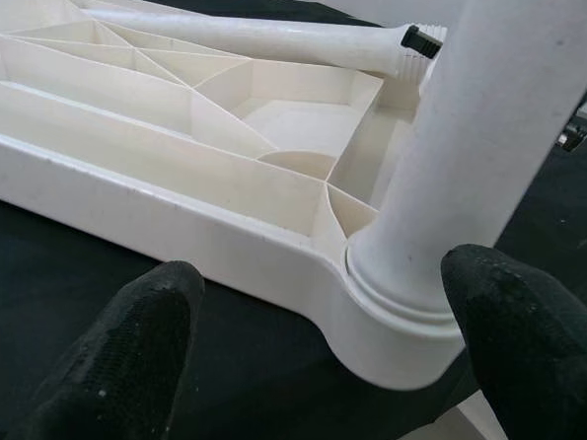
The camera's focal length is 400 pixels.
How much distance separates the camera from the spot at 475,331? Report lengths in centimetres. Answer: About 8.2 centimetres from the camera.
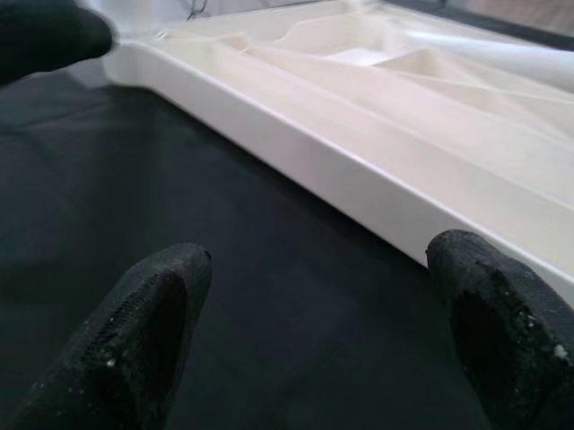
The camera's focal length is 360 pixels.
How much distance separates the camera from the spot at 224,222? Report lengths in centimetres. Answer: About 21.0 centimetres from the camera.
